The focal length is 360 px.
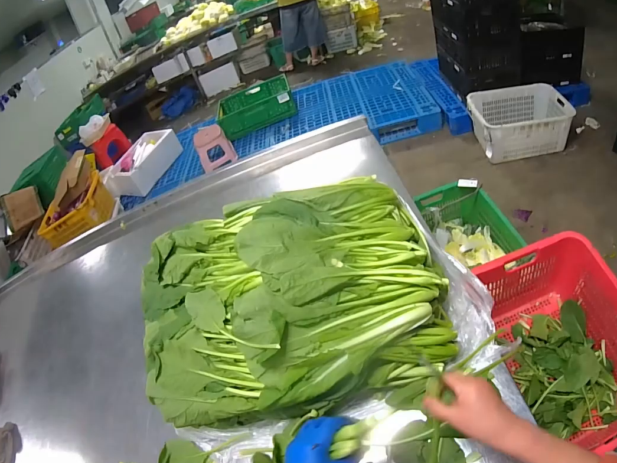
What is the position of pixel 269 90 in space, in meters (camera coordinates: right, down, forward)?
(-0.372, -1.189, 2.927)

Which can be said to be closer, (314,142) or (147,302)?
(147,302)

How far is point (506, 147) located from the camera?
179.4 centimetres

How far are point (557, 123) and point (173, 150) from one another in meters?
2.778

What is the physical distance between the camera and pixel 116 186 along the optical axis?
263.5cm

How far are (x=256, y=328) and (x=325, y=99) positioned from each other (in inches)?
96.88

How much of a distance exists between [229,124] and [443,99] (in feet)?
5.282

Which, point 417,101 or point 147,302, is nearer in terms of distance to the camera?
point 147,302

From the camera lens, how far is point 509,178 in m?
1.814

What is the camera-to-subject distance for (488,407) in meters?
0.335

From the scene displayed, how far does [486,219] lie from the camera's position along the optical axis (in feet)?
4.803

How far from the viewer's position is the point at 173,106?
4.208m

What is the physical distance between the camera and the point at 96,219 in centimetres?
212.6

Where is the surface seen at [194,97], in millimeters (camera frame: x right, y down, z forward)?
(-1511, -1651, 4224)

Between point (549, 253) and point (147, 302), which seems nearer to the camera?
point (147, 302)

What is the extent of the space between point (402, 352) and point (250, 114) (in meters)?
2.451

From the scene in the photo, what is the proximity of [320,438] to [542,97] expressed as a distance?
7.909 ft

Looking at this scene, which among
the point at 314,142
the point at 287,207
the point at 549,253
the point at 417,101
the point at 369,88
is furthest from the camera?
the point at 369,88

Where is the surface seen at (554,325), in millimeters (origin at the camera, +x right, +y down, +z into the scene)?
(772, 317, 939)

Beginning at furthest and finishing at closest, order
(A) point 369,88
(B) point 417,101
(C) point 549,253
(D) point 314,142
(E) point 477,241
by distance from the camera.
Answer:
(A) point 369,88, (B) point 417,101, (E) point 477,241, (D) point 314,142, (C) point 549,253

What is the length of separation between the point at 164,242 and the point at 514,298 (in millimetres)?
1045

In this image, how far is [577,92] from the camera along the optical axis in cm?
191.5

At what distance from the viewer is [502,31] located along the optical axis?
169.4 centimetres
